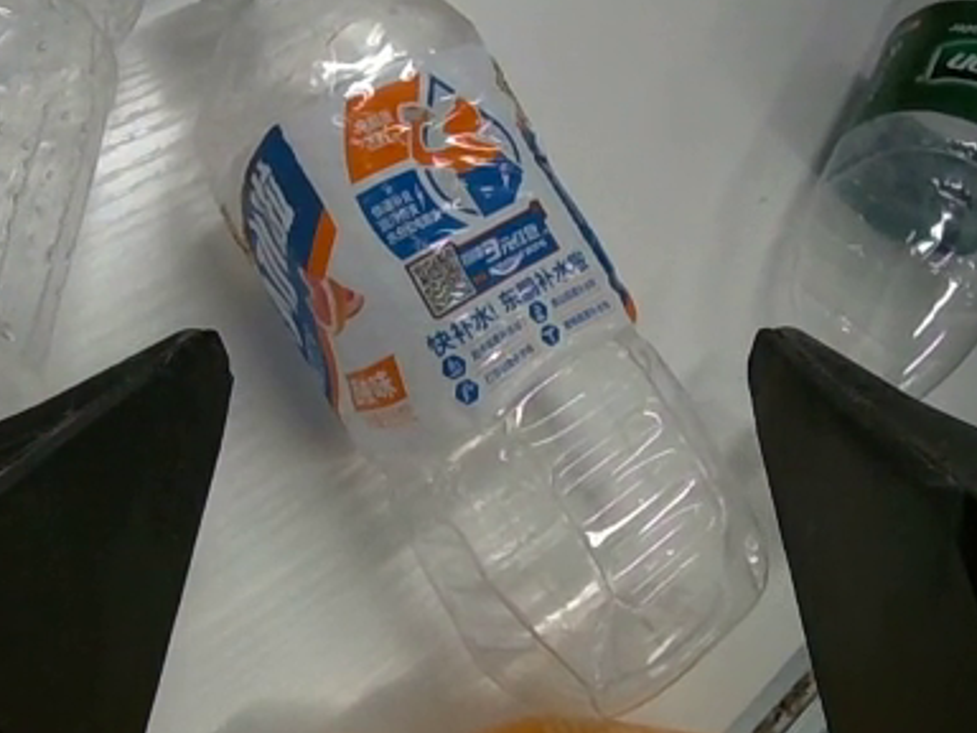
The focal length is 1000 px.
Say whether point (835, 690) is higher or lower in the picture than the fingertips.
Lower.
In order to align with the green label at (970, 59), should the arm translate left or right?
right
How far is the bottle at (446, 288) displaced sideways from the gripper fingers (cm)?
0.9 left
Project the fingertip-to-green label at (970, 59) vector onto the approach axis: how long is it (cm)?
15.1
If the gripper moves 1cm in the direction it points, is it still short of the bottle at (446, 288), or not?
Yes.
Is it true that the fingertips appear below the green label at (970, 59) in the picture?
Yes.
